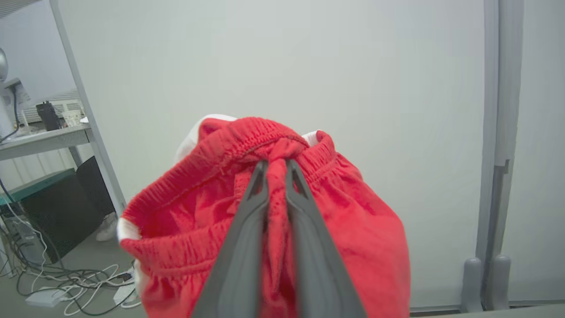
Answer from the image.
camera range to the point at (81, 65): 21 in
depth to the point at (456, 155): 19 in
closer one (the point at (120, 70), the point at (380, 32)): The point at (380, 32)
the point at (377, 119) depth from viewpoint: 19 in
